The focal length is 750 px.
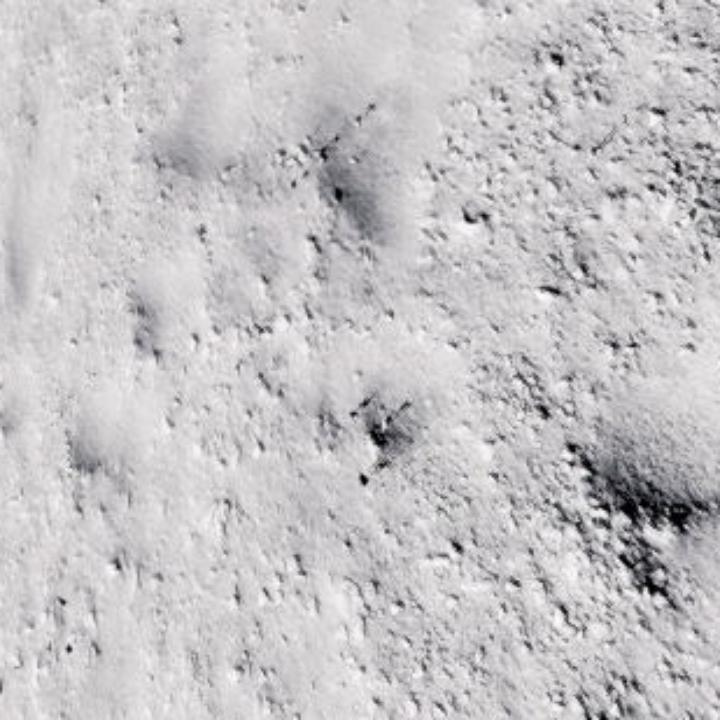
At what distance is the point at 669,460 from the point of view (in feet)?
9.27

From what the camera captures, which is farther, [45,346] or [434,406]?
[45,346]

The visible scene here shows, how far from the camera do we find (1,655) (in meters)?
6.23

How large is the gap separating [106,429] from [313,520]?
213cm

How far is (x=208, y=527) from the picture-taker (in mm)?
4688

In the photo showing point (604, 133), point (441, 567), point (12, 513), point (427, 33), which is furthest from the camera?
point (12, 513)

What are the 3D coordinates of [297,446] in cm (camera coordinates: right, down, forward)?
(-30, 43, 425)

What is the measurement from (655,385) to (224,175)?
324cm

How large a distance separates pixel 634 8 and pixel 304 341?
96.9 inches

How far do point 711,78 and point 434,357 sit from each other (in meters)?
1.80

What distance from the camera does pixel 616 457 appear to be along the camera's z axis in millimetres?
2979

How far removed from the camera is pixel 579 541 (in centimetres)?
307

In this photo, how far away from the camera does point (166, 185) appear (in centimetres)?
545

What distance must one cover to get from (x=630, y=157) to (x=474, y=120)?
3.00ft

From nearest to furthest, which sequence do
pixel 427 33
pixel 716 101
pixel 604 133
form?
pixel 716 101 < pixel 604 133 < pixel 427 33

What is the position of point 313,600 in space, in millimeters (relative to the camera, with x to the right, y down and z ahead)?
(-191, 1161, 4058)

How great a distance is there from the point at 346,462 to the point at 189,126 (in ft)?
9.22

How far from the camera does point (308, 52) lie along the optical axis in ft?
15.0

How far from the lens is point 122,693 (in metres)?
5.07

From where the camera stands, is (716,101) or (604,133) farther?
(604,133)

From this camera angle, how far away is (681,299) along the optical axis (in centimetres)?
282

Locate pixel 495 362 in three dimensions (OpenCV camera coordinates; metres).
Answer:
(0.64, 0.00, 3.41)

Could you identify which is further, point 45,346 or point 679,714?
point 45,346
